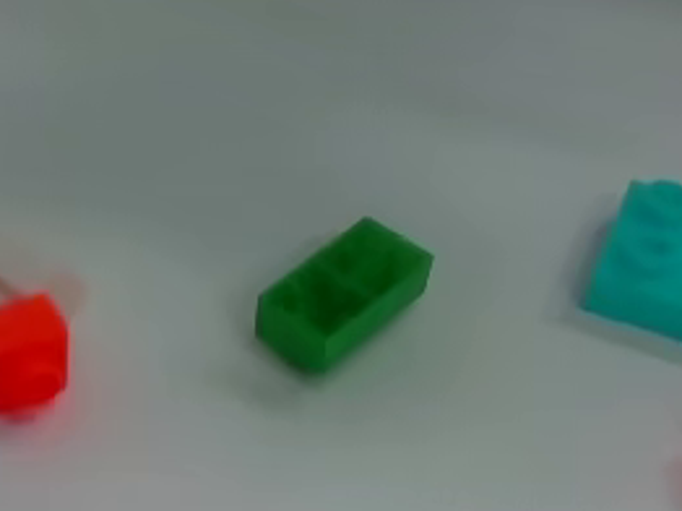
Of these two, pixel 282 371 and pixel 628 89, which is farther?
pixel 628 89

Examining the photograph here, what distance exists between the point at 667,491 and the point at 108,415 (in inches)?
3.70

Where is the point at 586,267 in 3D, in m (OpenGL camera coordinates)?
(0.046, -0.002, -0.312)

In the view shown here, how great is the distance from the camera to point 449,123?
0.34 metres

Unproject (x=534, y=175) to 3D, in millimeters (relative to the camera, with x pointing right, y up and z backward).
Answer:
(39, 16, -331)

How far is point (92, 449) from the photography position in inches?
10.29

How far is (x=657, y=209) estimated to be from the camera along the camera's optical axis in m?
0.31

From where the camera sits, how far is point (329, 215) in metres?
0.31

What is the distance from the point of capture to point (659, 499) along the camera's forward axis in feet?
0.89

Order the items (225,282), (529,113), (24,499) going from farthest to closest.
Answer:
1. (529,113)
2. (225,282)
3. (24,499)

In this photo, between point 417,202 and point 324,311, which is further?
point 417,202

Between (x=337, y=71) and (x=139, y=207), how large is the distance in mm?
65

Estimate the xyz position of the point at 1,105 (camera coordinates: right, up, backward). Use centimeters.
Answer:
(-7.1, 3.2, -32.8)

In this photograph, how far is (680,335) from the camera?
0.30 m

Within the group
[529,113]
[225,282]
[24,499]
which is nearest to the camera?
[24,499]

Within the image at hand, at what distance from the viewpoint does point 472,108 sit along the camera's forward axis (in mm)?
347

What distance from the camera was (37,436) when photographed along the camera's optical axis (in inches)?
10.31

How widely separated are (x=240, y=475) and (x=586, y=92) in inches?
5.40

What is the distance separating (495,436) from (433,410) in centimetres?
1.1

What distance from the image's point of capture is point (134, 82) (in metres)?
0.34

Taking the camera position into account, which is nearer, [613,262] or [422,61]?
[613,262]

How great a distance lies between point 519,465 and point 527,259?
5.3 cm

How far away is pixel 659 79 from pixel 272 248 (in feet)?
0.35
